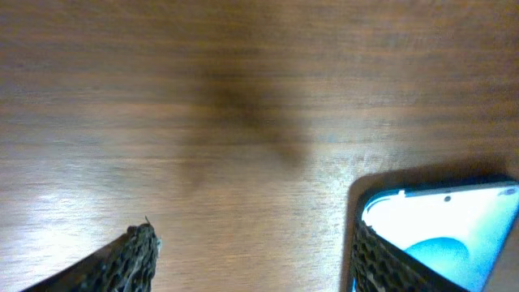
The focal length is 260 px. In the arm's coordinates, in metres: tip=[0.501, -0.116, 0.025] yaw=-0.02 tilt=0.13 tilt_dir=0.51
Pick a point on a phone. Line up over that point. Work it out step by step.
Phone: pixel (446, 221)
Where the gripper would land: (250, 192)
Error right in the picture ≈ 0.097 m
Error up in the picture ≈ -0.016 m
Picture right, in the arm's axes = (cos(yaw), sin(yaw)) = (cos(-0.02), sin(-0.02)) = (1.000, -0.020)
Picture up, in the arm's axes = (-sin(yaw), cos(yaw)) = (0.020, 1.000)
Move = error right * picture right + error up * picture up = 0.097 * (1.000, -0.020) + (-0.016) * (0.020, 1.000) = (0.097, -0.018) m
New position = tip + move = (0.501, -0.116) + (0.097, -0.018) = (0.598, -0.134) m
Length of the move = sqrt(0.097^2 + (-0.018)^2) = 0.099 m
Already lined up (within 0.02 m)? 0.099 >= 0.02, so no
